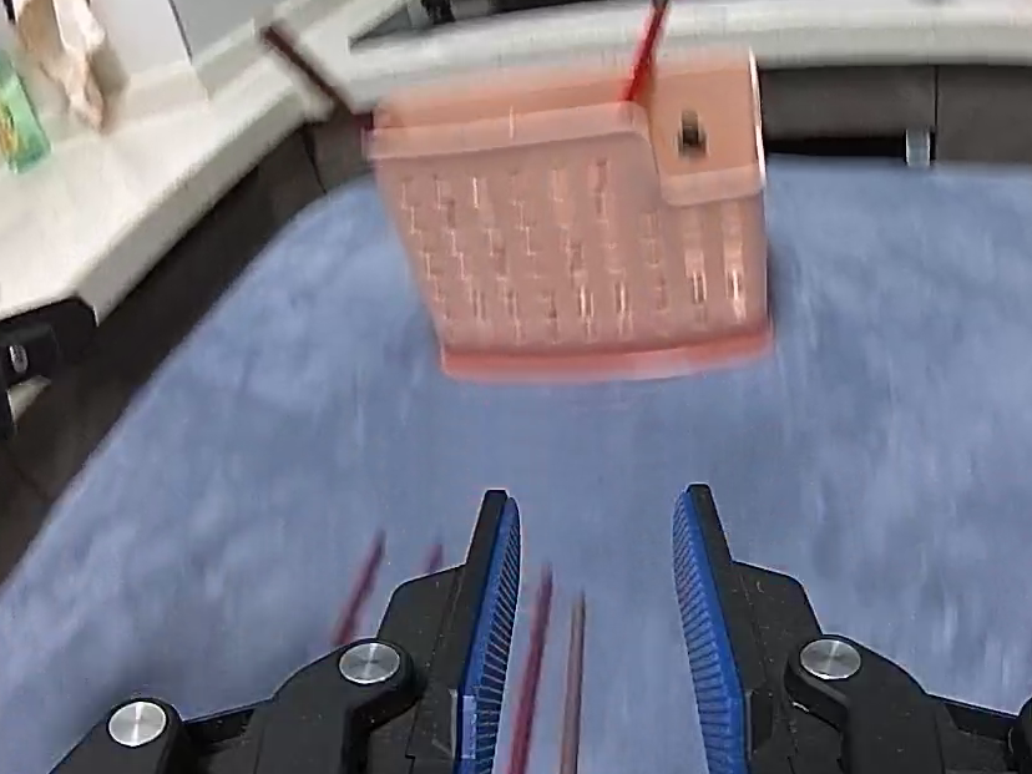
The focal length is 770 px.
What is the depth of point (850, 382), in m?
0.376
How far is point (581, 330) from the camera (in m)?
0.397
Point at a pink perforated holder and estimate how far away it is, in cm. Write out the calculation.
Position in the image: (572, 238)
Opposite edges: (404, 242), (763, 207)
Size in pixels = √((763 - 404)² + (242 - 207)²) = 361 px
Real size ≈ 17.5 cm
Distance = focal length · real size / size in pixels = 770 · 17.5 / 361 = 37.3 cm
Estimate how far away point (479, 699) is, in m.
0.078
